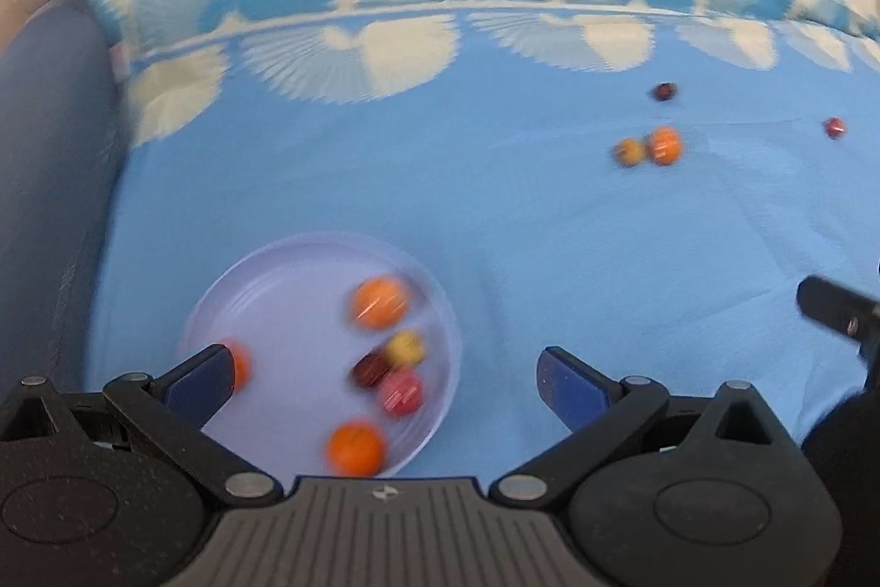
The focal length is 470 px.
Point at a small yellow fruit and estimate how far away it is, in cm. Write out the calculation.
Pixel: (405, 347)
Edges: (388, 360), (422, 340)
Span in pixels = sqrt((422 - 388)^2 + (360 - 340)^2) = 39 px
Real span ≈ 2.7 cm
Distance = focal length * real span / span in pixels = 470 * 2.7 / 39 = 32.5 cm
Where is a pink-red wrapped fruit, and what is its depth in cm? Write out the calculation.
Pixel: (402, 392)
Edges: (378, 400), (423, 387)
Span in pixels = sqrt((423 - 378)^2 + (400 - 387)^2) = 47 px
Real span ≈ 3.1 cm
Distance = focal length * real span / span in pixels = 470 * 3.1 / 47 = 31.0 cm
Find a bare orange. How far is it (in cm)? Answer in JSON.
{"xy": [355, 447], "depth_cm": 26.4}
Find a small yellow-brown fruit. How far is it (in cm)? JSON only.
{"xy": [628, 150], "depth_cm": 41.6}
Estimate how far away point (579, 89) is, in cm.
49.4
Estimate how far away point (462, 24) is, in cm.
57.1
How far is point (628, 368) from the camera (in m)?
0.305
